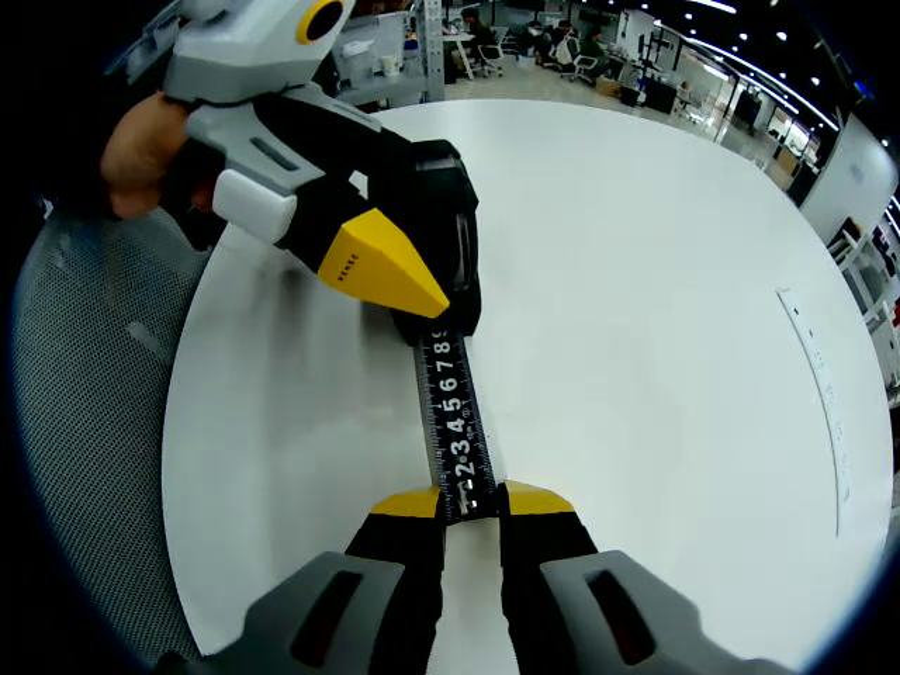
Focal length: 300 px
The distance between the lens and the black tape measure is 12.1 cm.
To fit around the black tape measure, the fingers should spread 2.3 cm.
